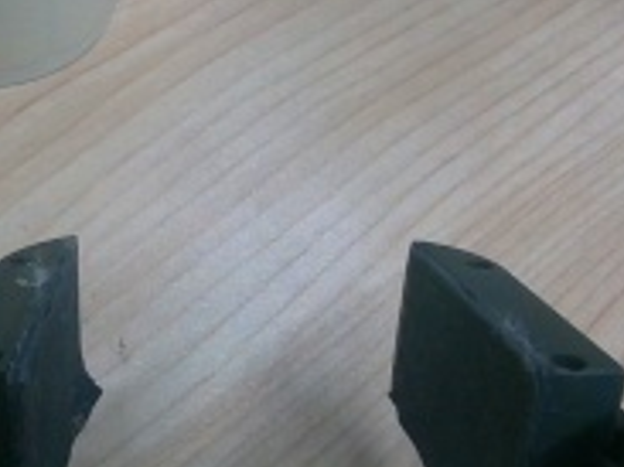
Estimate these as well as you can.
[request] Give me the range from the camera to the spot at (216, 223).
[reply] 135 mm
[request] Distance of the spot at (526, 46) from the lens?
[reply] 181 mm
[request] farther from camera: the spot at (346, 417) or the spot at (499, 192)?
[reply] the spot at (499, 192)
[request] hey which is further back, the spot at (574, 28) or the spot at (107, 253)
[reply] the spot at (574, 28)
[request] I'd like the distance from the camera to the spot at (455, 216).
[reply] 147 mm
